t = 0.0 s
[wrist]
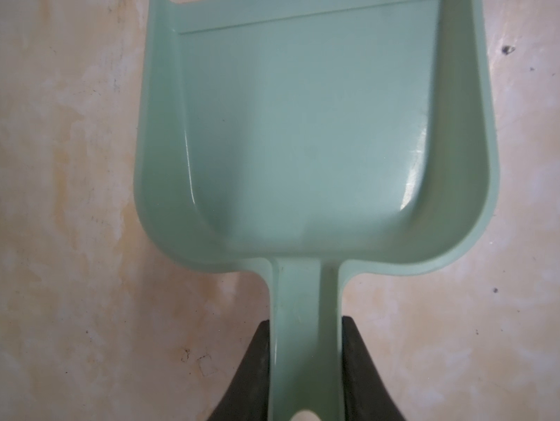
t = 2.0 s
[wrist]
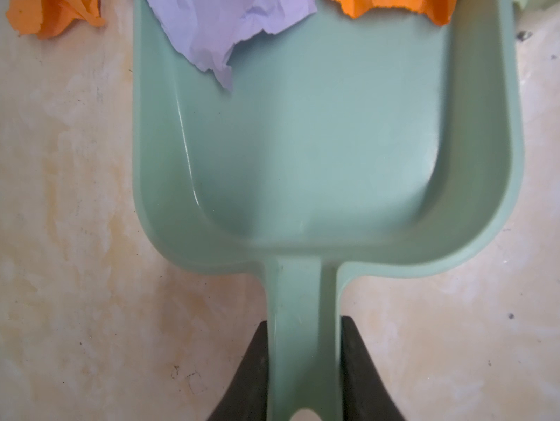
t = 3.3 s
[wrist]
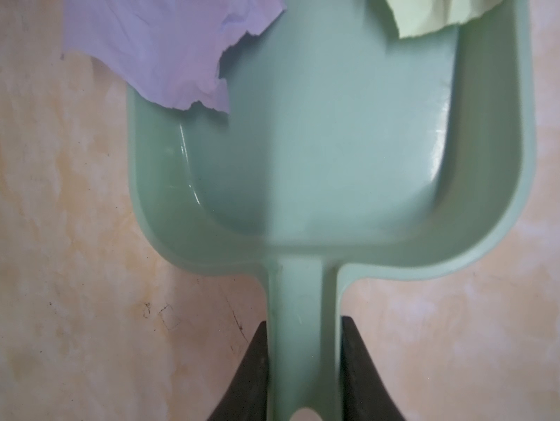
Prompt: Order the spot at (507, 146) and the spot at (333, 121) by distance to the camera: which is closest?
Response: the spot at (507, 146)

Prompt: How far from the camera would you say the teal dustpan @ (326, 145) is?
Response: 10.2cm

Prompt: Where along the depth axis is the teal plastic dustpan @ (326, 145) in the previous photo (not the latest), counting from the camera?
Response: 10.7cm

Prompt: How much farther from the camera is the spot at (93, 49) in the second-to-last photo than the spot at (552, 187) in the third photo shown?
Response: 5.3cm

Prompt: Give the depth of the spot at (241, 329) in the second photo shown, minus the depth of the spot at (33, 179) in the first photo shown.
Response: -2.9cm

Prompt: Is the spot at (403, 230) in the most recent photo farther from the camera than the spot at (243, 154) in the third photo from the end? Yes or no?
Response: no

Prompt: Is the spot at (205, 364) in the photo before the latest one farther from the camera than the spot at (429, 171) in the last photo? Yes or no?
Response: yes

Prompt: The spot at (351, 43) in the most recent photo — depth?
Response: 9.3cm

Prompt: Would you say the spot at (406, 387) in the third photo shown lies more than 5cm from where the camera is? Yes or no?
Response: yes

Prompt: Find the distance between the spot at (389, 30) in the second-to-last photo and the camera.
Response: 9.5cm

